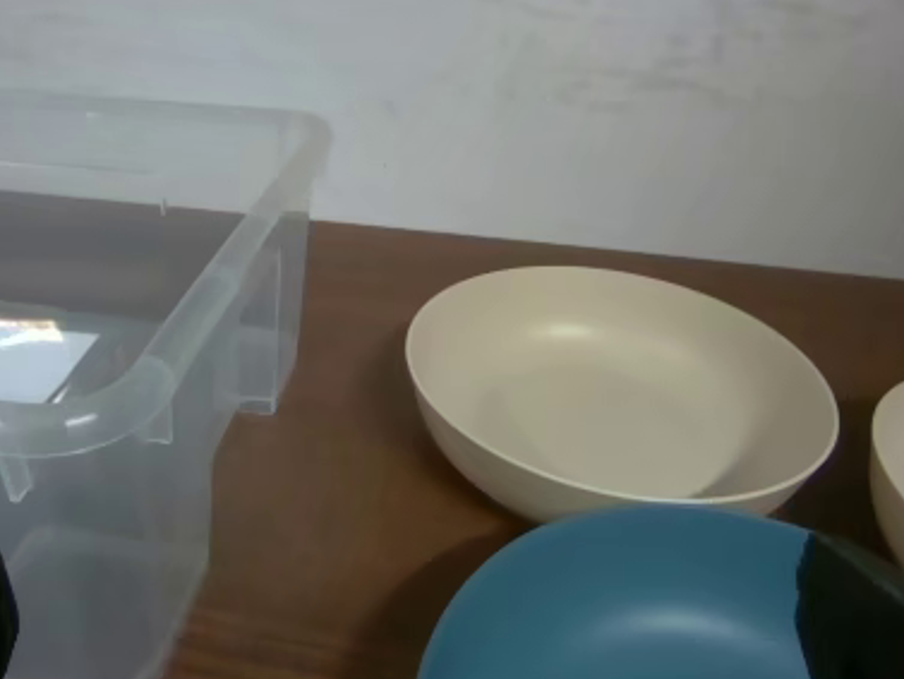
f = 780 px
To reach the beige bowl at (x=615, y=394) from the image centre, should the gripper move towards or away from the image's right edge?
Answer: towards
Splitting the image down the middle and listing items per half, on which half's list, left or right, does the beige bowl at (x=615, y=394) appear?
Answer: right
